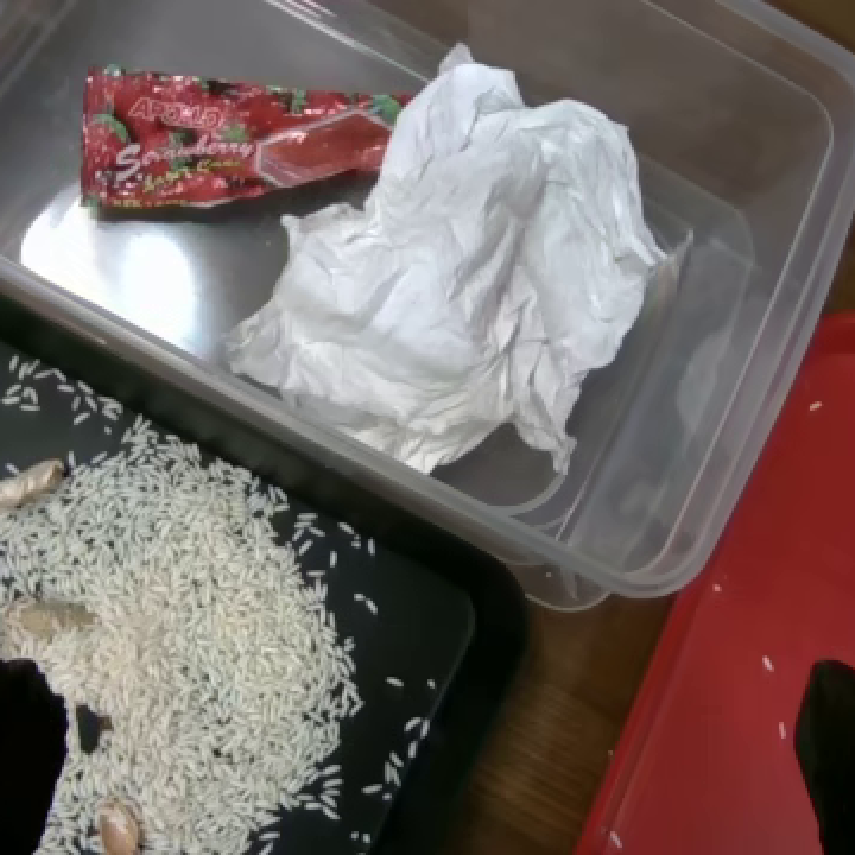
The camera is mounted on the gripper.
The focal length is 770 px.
Input: The red wrapper, length end to end?
Output: 114mm.
Input: Please estimate how far the tissue @ (x=442, y=319) lies from the red wrapper @ (x=195, y=141).
Output: 127mm.
Input: camera to the black tray distance pls
Output: 286mm.
